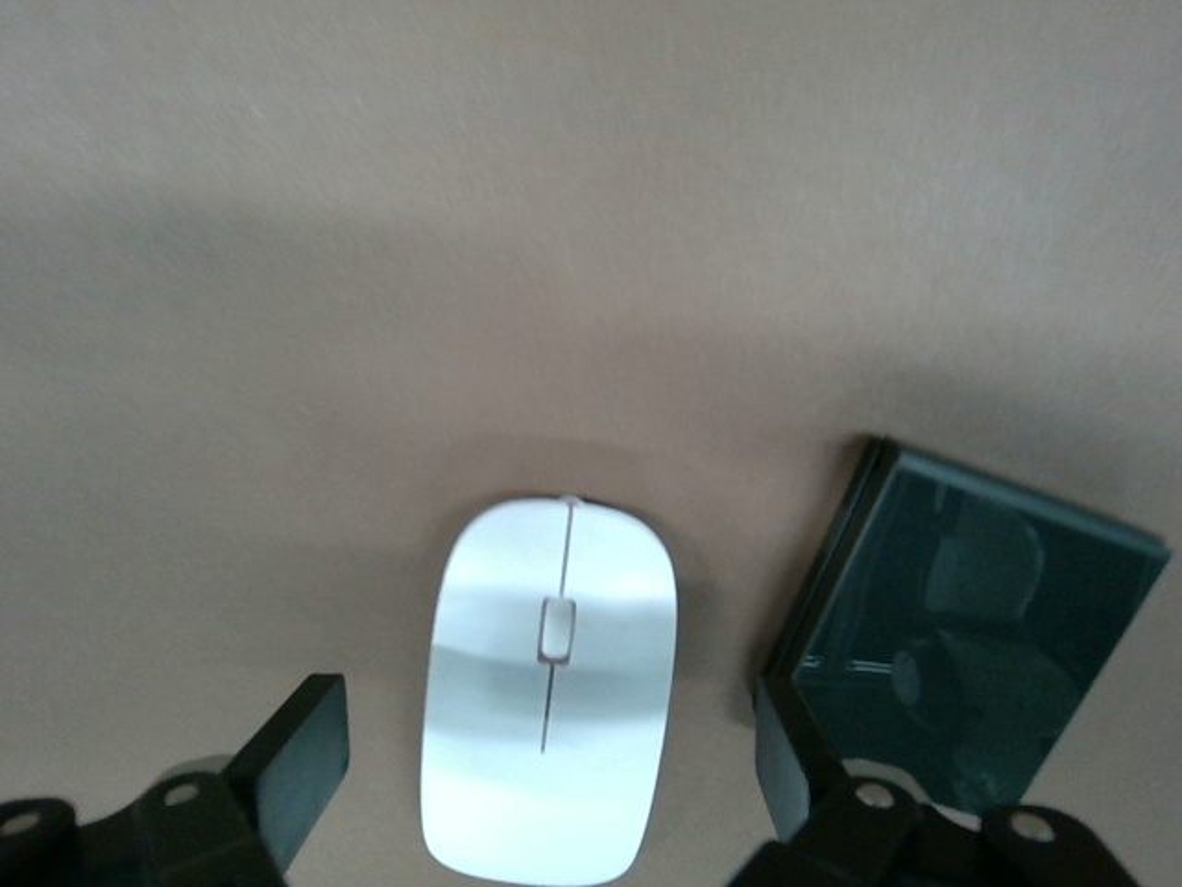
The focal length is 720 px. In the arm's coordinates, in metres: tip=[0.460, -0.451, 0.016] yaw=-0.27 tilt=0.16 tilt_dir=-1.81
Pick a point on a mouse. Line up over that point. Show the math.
Mouse: at (556, 608)
Going straight down, the gripper lands at: (551, 722)
Gap right in the image ≈ 0.002 m
Gap up in the image ≈ 0.029 m
Image right, in the arm's axes = (cos(yaw), sin(yaw)) = (cos(-0.27), sin(-0.27)) = (0.964, -0.267)
Image up, in the arm's axes = (-sin(yaw), cos(yaw)) = (0.267, 0.964)
Move = gap right × image right + gap up × image up = 0.002 × (0.964, -0.267) + 0.029 × (0.267, 0.964) = (0.010, 0.027) m
New position = tip + move = (0.460, -0.451) + (0.010, 0.027) = (0.470, -0.424) m
Distance to move = √(0.010² + 0.027²) = 0.029 m
Lined up before the move (within 0.02 m)? 0.029 ≥ 0.02, so no
